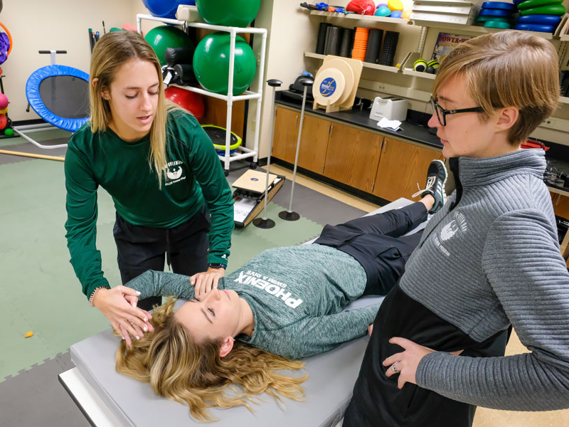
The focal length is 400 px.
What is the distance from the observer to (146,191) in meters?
1.43

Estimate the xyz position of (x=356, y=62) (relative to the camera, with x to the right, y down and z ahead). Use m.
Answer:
(0.71, -1.49, 3.99)

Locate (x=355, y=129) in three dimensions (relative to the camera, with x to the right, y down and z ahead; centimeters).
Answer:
(70, -82, 393)

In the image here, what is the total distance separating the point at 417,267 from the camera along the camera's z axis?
3.10 ft

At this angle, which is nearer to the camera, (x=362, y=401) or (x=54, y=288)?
(x=362, y=401)

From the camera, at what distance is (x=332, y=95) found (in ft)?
13.4

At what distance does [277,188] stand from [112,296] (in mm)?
2645

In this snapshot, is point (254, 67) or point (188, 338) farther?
point (254, 67)

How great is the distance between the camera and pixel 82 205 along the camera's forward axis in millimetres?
1327

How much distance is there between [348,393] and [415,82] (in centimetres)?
359

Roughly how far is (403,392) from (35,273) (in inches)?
94.4

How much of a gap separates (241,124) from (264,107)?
0.45 meters

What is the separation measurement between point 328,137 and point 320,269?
2714mm

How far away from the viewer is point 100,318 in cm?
220

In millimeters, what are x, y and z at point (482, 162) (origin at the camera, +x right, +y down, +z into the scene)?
(388, -100, 796)

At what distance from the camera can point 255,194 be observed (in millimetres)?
3521

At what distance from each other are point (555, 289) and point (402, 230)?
174cm

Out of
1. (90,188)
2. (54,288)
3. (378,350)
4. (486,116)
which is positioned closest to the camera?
(486,116)

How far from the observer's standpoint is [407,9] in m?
3.97

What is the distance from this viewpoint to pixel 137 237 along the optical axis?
155 cm

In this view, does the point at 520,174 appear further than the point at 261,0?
No

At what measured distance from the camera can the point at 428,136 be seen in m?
3.67

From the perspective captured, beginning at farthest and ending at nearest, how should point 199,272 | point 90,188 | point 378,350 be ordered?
point 199,272
point 90,188
point 378,350
